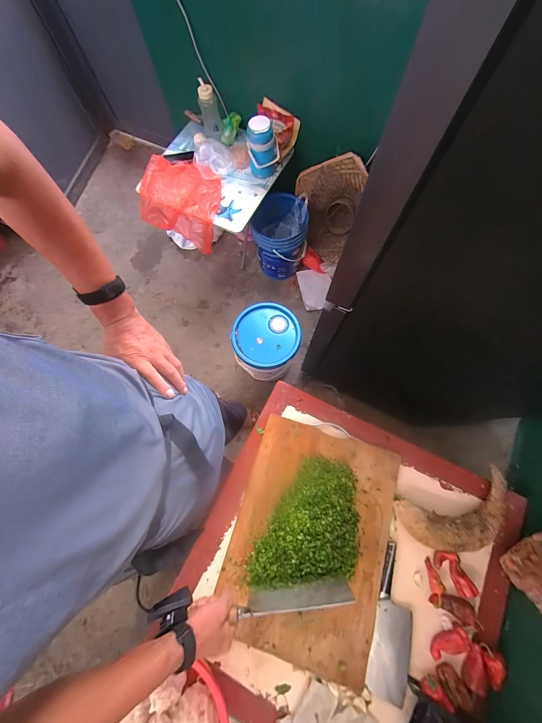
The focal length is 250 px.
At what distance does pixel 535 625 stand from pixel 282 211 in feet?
6.135

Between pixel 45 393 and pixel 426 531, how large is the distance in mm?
752

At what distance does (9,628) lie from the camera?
18.3 cm

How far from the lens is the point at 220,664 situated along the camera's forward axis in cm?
57.9

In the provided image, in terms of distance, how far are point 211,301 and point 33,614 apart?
5.294 feet

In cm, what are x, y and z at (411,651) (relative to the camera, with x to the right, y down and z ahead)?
(31.9, 65.6, 57.6)

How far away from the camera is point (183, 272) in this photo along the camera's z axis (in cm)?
180.1

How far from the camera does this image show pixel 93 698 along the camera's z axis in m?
0.322

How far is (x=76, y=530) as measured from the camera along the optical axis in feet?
0.756

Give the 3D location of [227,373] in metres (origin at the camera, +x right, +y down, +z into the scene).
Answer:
(-0.258, 0.074, 1.520)

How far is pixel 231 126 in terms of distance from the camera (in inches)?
57.37

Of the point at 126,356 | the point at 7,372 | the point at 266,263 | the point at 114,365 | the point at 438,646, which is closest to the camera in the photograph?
the point at 7,372

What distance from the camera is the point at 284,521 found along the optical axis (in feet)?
2.046

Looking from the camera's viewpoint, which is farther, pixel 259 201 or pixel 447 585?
pixel 259 201

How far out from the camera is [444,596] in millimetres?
594

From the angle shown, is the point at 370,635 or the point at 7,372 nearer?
the point at 7,372

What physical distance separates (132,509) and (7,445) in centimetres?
15.9

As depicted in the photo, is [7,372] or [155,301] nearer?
[7,372]

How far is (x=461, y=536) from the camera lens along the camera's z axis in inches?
22.79

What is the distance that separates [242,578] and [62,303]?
2062 millimetres

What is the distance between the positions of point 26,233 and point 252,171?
1.340m

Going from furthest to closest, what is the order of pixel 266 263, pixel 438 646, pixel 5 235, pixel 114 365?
pixel 5 235 → pixel 266 263 → pixel 438 646 → pixel 114 365

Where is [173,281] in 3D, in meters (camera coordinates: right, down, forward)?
(-0.675, -0.556, 1.764)
